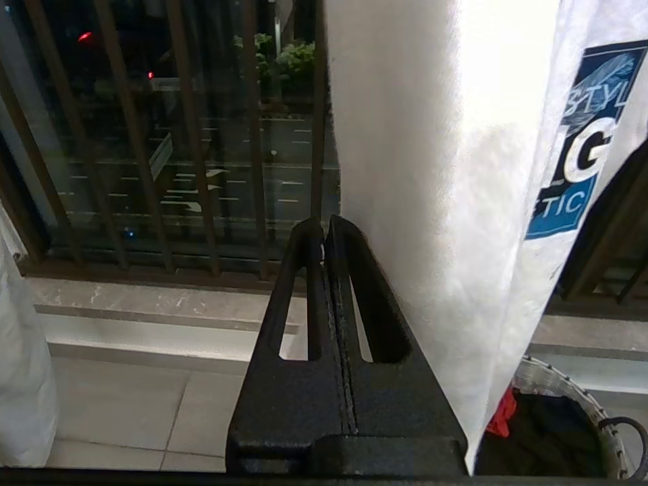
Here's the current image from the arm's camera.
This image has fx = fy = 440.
Can you tell me whether the point at column 268, row 272 or the point at column 314, row 106 is closer to the camera?
The point at column 314, row 106.
Estimate the distance from the camera to the point at column 312, row 44. Roughly is fine. Spell it out.
Eighty-three centimetres.
Quick one: depth of the point at column 531, row 372? Roughly is fine. Spell it out.
Ninety-three centimetres.
What's the distance between the point at column 268, row 272 and the point at column 314, row 106? Roughly is fine. Spell it out.
Fifty-three centimetres.
